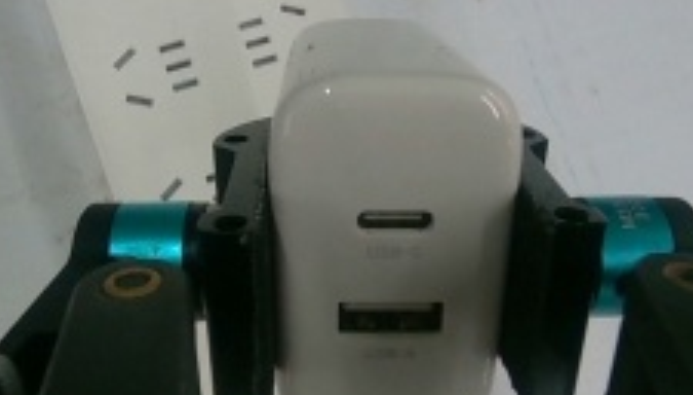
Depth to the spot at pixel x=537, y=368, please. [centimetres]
8.9

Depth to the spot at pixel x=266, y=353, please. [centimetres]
9.0

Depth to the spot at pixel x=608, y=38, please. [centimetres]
26.9

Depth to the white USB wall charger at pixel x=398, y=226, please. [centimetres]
9.0

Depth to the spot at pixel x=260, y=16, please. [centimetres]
20.8

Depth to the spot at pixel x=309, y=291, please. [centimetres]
9.3

